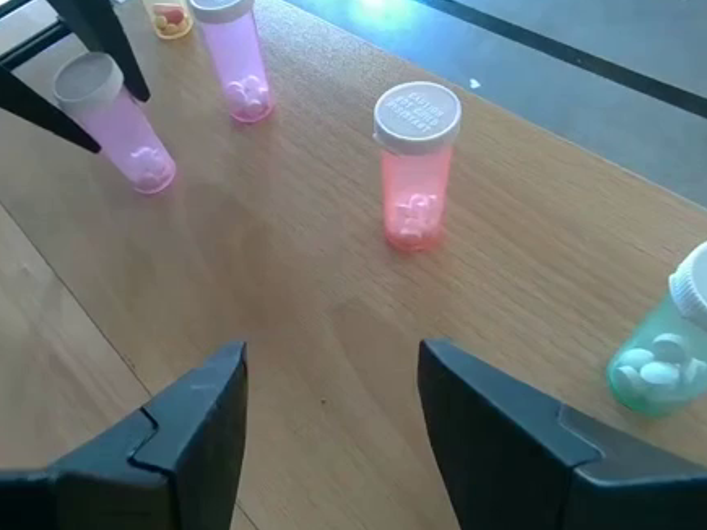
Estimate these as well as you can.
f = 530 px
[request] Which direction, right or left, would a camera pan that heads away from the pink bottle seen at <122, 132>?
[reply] right
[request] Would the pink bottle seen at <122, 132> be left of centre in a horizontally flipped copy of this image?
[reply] no
